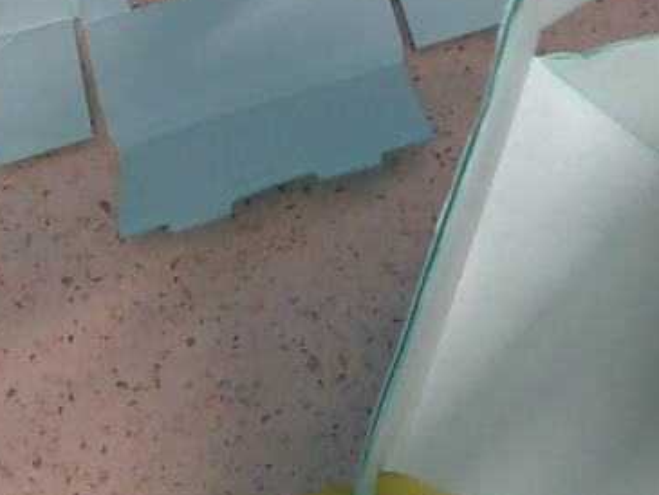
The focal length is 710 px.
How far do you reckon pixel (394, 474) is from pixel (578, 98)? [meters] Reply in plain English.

I'd say 0.087 metres.

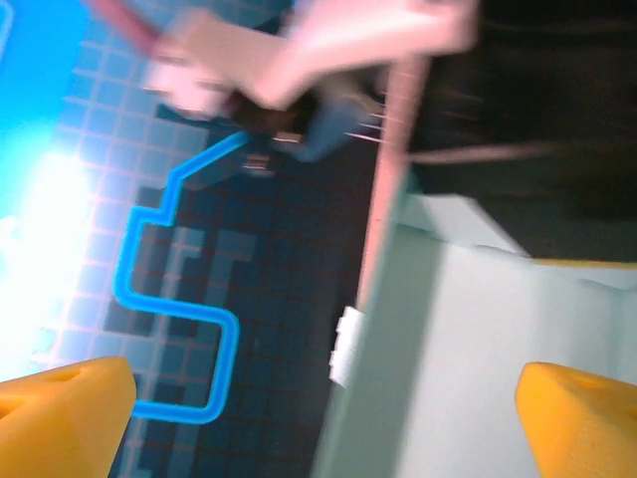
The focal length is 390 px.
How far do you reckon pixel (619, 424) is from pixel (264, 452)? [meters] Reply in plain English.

I'd say 0.464 metres.

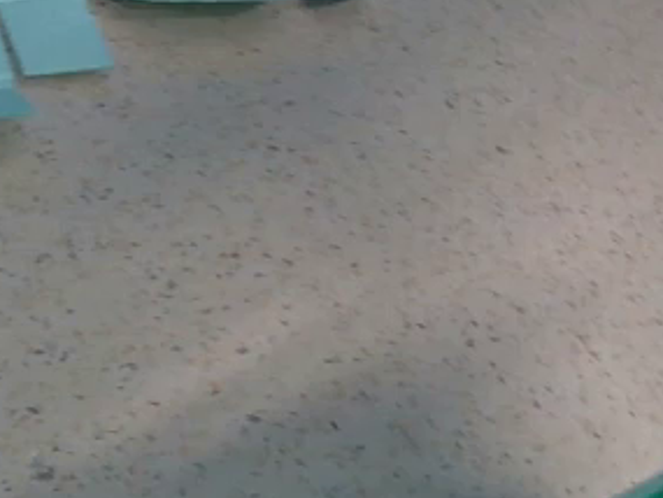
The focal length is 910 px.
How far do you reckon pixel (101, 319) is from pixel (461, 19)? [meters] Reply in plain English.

I'd say 0.259 metres.

